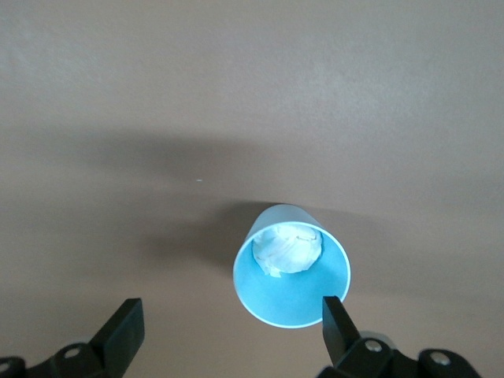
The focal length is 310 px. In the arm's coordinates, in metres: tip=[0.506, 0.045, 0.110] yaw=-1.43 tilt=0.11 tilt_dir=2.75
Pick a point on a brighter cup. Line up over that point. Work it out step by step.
Brighter cup: at (287, 301)
Going straight down, the gripper lands at: (240, 266)
Error right in the picture ≈ 0.033 m
Error up in the picture ≈ -0.036 m
Picture right, in the arm's axes = (cos(yaw), sin(yaw)) = (cos(-1.43), sin(-1.43)) = (0.140, -0.990)
Picture up, in the arm's axes = (-sin(yaw), cos(yaw)) = (0.990, 0.140)
Move = error right · picture right + error up · picture up = 0.033 · (0.140, -0.990) + (-0.036) · (0.990, 0.140) = (-0.031, -0.038) m
Goal = tip + move = (0.506, 0.045) + (-0.031, -0.038) = (0.475, 0.007) m
Distance to move = √((-0.031)² + (-0.038)²) = 0.049 m
Lined up to begin with (within 0.02 m)? 0.049 ≥ 0.02, so no
